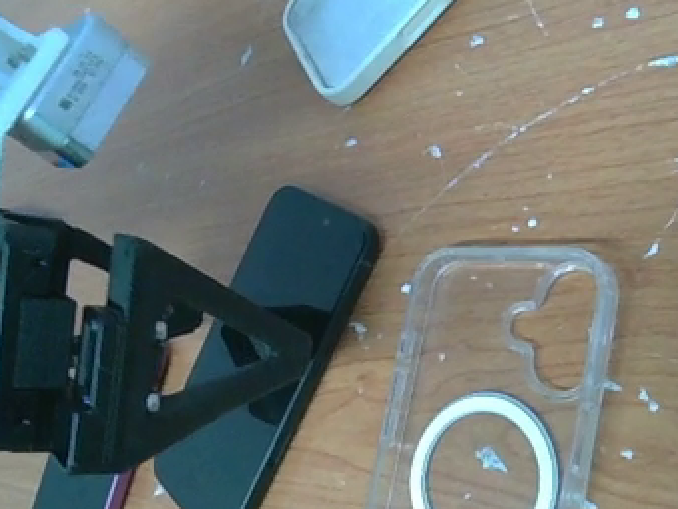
What's the depth of the spot at x=651, y=242 in this frame, in centimetres? Round it.

About 23 cm from the camera.

Can you tell how far the spot at x=252, y=14 is from the camera, in centimetres? Round it.

It's roughly 43 cm from the lens.

Camera distance of the spot at x=475, y=474, in centimetres? Round it.

25 cm.

Which is the more faraway one, the spot at x=575, y=482 or the spot at x=477, y=76?

The farther one is the spot at x=477, y=76.

Give me the depth of the spot at x=551, y=114. Use centimetres. Round it.

About 28 cm from the camera.

